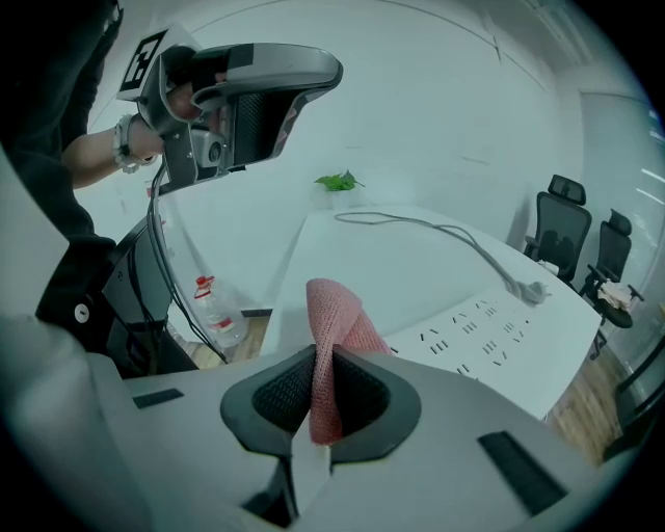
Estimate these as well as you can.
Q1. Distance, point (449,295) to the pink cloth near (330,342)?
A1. Roughly 19.5 cm.

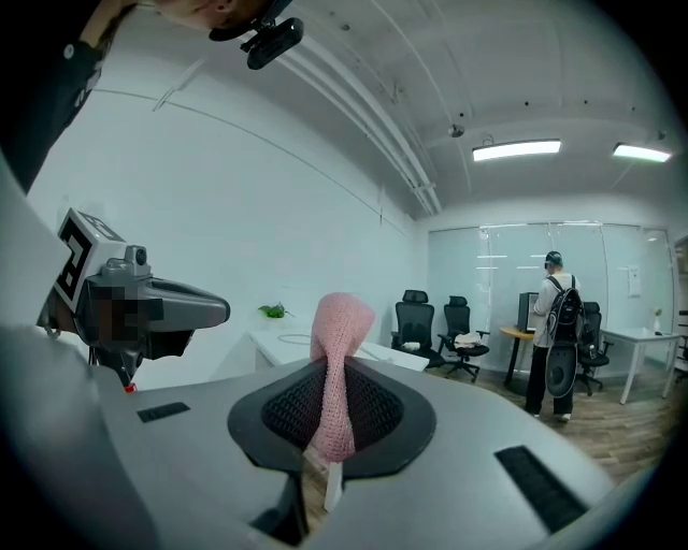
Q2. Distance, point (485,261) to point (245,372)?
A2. Roughly 335.7 cm.

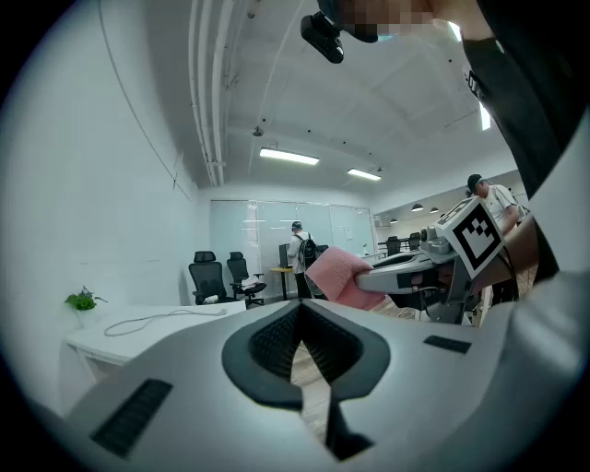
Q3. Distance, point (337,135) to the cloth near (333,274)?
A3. Roughly 384.2 cm.

